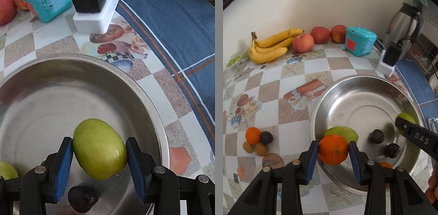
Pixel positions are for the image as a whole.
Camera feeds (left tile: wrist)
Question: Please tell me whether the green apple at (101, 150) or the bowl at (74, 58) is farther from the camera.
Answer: the bowl

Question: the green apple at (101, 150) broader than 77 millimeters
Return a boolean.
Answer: false

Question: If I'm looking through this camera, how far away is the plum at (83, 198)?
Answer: 11.6 centimeters

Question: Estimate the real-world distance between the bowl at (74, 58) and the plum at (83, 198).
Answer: 14.1 centimeters

